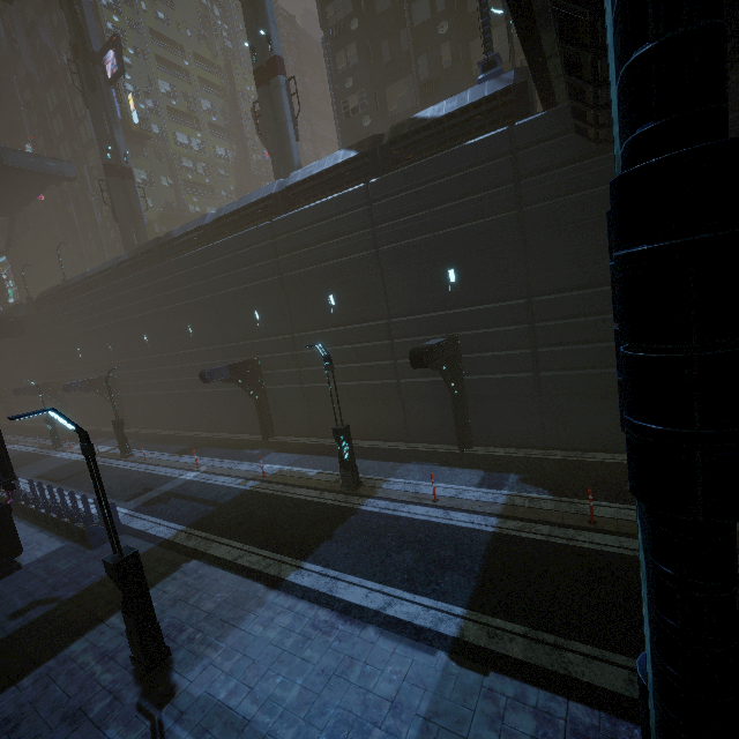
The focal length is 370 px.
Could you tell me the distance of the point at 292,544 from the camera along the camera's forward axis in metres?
11.1

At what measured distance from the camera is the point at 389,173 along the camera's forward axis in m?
15.4

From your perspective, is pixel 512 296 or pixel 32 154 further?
pixel 32 154

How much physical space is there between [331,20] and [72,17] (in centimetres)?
2139

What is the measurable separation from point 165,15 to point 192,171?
19.5 meters

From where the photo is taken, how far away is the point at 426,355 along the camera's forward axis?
41.2 ft

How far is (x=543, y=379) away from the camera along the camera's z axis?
13953 mm

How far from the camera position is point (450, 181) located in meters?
14.2

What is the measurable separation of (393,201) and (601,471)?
12.8 metres

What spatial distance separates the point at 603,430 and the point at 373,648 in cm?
1100

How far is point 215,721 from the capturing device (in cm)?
631

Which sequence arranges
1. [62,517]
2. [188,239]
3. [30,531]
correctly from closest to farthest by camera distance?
[62,517] < [30,531] < [188,239]

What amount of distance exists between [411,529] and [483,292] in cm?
920

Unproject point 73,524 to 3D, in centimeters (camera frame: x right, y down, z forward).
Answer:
(-1058, 555, 1320)

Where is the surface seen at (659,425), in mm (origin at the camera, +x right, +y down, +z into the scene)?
(1090, 210, 1387)

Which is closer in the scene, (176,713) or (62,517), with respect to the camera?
(176,713)

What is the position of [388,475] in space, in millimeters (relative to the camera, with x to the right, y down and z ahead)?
(754, 4182, 14625)

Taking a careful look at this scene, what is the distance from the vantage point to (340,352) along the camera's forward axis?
18.6 meters

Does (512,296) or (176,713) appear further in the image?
(512,296)

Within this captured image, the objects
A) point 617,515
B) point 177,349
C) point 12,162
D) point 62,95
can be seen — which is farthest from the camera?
point 62,95

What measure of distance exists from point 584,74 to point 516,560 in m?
10.8

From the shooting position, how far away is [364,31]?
80.8 feet

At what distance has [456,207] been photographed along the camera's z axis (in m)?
14.2
